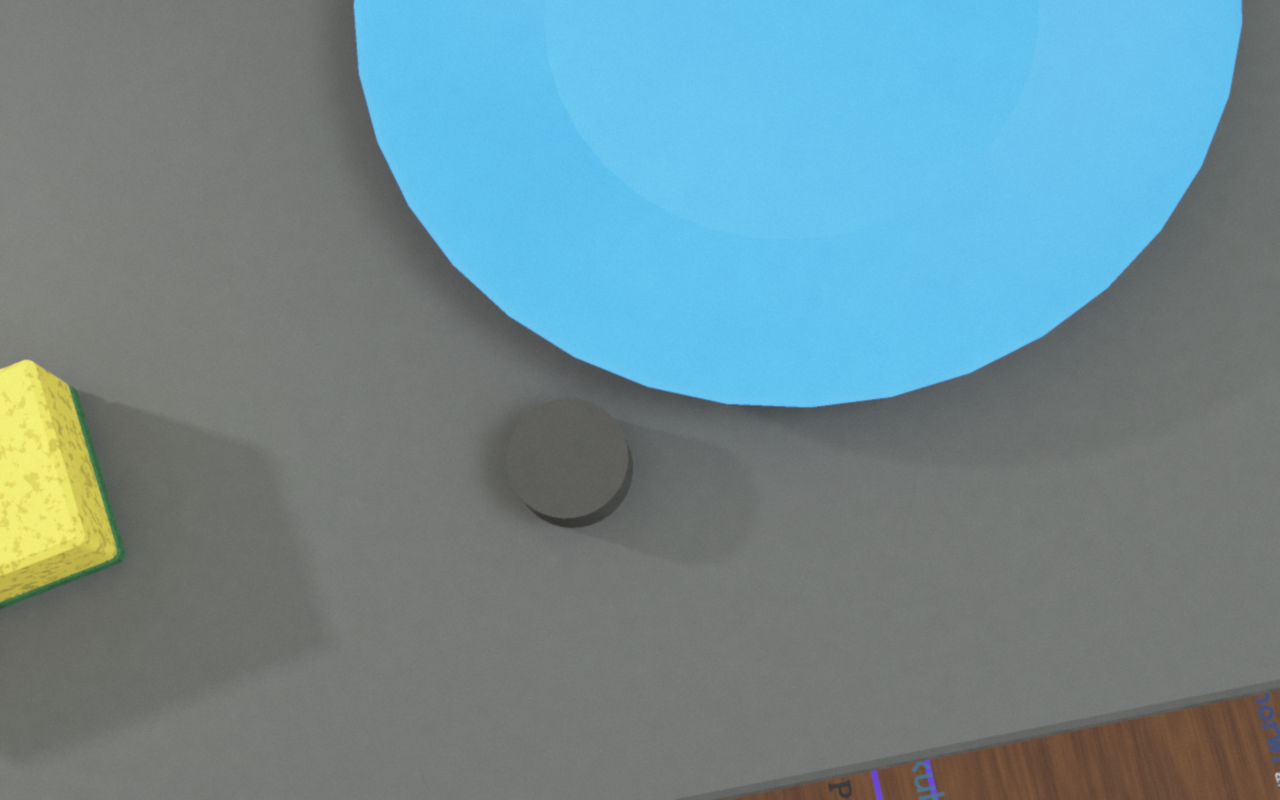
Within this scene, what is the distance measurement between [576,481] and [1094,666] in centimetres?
15.2

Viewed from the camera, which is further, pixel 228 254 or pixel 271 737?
pixel 228 254

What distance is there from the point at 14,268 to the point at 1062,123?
31.9 centimetres

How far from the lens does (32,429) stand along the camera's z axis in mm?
493

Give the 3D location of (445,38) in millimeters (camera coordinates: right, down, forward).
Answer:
(-59, -109, 534)

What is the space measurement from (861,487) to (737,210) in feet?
0.295

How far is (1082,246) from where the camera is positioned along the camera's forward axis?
497 millimetres

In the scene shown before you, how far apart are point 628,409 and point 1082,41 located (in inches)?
6.80

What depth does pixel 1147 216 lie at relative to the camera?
1.622 feet

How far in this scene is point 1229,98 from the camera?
523 mm

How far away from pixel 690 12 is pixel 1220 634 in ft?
0.784

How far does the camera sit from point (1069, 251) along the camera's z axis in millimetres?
497

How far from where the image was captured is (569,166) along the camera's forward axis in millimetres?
528

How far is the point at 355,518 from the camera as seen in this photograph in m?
0.514

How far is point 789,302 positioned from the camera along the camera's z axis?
1.665 feet

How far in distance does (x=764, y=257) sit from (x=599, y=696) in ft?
0.444

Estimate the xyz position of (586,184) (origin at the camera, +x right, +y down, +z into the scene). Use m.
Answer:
(-0.016, -0.064, 0.526)

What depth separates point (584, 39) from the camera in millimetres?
540

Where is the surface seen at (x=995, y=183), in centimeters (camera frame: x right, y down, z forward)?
(10.4, -6.3, 51.5)

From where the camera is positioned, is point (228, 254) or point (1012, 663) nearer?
point (1012, 663)
